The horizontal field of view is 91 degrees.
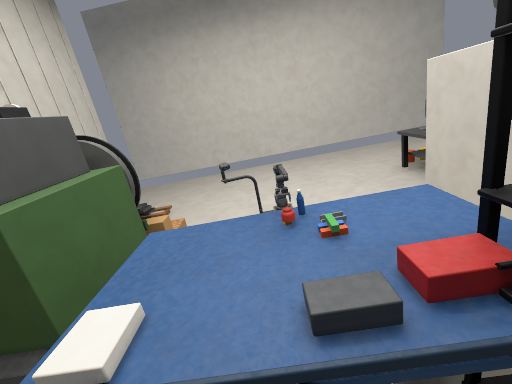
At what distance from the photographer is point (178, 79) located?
9382 mm

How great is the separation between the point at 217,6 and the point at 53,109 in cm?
623.0

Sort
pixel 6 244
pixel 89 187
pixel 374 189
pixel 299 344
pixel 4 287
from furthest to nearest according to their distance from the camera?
1. pixel 374 189
2. pixel 89 187
3. pixel 4 287
4. pixel 6 244
5. pixel 299 344

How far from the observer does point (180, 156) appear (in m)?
10.283

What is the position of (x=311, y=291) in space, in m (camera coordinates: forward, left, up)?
(1.097, -0.242, -0.434)

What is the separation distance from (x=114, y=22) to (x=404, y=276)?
11.413 meters

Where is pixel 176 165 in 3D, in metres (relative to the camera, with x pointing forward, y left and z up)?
(10.400, 3.286, 1.095)

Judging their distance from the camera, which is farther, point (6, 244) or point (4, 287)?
point (4, 287)

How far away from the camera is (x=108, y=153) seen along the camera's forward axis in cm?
329.6

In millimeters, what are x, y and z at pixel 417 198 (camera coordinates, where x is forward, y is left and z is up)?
(2006, -1288, -52)

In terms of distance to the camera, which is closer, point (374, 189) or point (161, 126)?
point (374, 189)

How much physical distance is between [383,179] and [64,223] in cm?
532.3

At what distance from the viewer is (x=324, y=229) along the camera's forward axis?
1.725m

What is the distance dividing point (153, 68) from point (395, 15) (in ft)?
28.774

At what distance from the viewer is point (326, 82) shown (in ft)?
30.830

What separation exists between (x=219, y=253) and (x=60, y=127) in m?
2.294

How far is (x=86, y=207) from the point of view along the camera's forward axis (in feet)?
7.907

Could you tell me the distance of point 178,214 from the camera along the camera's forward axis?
565.2 centimetres

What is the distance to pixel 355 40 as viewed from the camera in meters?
8.965

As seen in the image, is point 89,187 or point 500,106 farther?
point 89,187

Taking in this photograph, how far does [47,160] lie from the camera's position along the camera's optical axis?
242.7cm

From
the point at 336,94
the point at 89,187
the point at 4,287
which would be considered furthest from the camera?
the point at 336,94

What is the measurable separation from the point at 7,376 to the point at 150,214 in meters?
3.881
